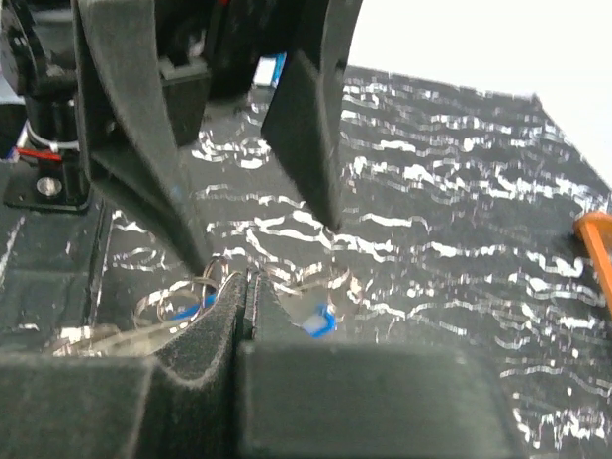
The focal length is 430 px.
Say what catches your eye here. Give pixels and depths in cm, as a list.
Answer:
- blue key (316, 321): 36.9 cm

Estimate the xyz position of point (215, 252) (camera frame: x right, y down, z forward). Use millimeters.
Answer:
(-83, 21, 383)

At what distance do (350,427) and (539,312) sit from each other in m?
0.50

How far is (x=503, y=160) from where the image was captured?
649 millimetres

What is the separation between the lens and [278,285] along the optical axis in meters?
0.38

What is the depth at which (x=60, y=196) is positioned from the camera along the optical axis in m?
0.37

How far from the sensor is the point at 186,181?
0.16 meters

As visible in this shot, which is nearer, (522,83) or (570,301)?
(570,301)

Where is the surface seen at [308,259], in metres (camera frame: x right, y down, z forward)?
(0.002, 0.029, 0.412)

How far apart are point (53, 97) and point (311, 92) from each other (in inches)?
10.49

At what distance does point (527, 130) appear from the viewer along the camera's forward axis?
0.74m

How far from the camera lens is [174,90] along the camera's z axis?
0.556ft

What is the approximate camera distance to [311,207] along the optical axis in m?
0.23

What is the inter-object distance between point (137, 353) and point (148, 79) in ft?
0.75

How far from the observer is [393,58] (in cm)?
75.5

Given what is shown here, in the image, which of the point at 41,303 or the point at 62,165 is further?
the point at 62,165

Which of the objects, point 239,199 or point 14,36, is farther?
point 239,199

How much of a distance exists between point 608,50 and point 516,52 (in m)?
0.13
